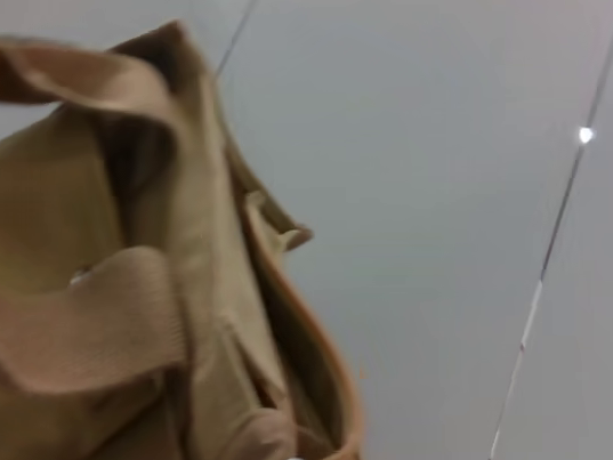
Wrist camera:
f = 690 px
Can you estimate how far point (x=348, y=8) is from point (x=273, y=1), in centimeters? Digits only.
9.7

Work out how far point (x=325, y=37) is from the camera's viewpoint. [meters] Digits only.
0.784

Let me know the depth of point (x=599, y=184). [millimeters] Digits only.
631

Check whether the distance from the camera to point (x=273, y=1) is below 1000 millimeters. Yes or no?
Yes.

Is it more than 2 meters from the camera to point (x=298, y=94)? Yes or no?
No.

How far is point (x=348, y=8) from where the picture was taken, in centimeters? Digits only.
79.4

